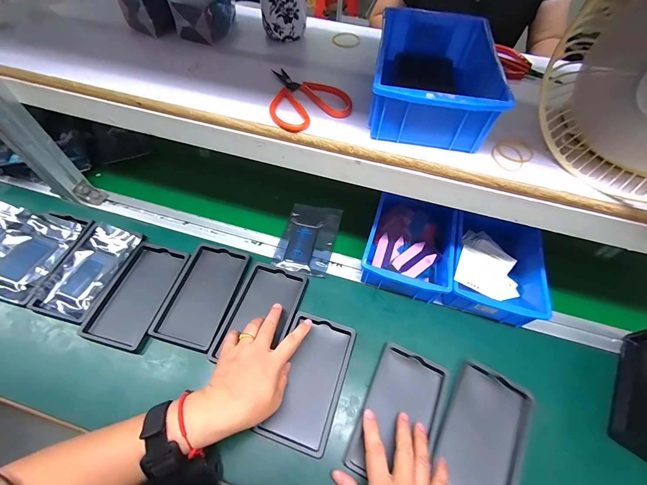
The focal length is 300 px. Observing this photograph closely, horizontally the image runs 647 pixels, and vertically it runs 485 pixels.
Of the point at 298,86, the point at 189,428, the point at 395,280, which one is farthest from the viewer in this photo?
the point at 395,280

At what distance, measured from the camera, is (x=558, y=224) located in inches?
13.13

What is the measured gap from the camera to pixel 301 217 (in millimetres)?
558

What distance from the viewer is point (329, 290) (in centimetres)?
47.1

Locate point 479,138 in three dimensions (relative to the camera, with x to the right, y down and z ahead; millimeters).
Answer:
(163, -108, 310)

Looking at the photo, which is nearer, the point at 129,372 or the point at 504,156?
the point at 504,156

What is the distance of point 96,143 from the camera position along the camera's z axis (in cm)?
59.5

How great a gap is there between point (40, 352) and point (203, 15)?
506 mm

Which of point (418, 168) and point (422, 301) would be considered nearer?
point (418, 168)

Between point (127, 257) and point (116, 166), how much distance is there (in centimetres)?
23.9

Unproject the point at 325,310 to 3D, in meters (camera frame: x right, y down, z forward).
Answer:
(0.004, 0.104, 0.458)

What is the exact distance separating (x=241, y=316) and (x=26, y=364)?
28.3 cm

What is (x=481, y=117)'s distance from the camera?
291 mm

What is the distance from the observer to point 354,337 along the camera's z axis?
42.4cm

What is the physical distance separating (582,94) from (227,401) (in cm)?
49.5

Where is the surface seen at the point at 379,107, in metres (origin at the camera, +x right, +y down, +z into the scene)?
(0.056, -0.136, 0.300)

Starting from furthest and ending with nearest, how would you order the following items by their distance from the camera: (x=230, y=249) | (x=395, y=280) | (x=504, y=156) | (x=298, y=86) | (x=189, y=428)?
(x=230, y=249)
(x=395, y=280)
(x=298, y=86)
(x=504, y=156)
(x=189, y=428)

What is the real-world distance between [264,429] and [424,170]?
0.359 meters

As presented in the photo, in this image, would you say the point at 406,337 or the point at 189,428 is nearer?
the point at 189,428

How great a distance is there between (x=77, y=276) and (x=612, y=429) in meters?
0.792

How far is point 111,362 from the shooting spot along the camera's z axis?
1.331 feet

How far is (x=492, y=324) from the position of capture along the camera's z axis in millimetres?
460

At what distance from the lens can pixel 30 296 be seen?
433mm
